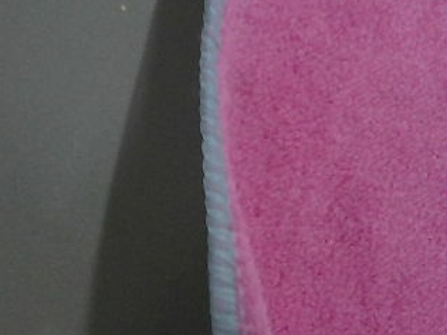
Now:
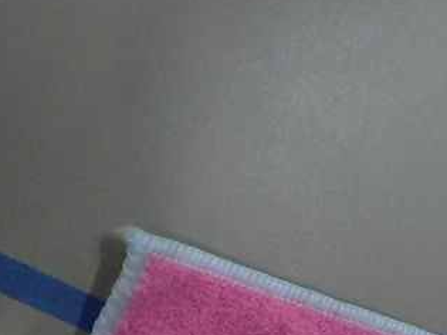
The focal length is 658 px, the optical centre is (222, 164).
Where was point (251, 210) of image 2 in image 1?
out of view
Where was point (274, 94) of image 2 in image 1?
out of view
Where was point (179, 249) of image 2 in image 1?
out of view
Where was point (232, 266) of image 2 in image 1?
out of view
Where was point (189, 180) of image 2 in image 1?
out of view
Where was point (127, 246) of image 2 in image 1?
out of view
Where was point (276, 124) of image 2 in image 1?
out of view
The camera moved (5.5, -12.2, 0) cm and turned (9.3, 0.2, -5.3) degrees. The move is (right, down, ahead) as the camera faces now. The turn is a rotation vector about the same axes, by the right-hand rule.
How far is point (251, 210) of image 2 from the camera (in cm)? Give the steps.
Match in image 1: out of view, so can't triangulate
Depth by eye ≈ 22.4 cm
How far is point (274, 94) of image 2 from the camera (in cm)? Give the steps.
Match in image 1: out of view, so can't triangulate
Depth by eye ≈ 23.4 cm
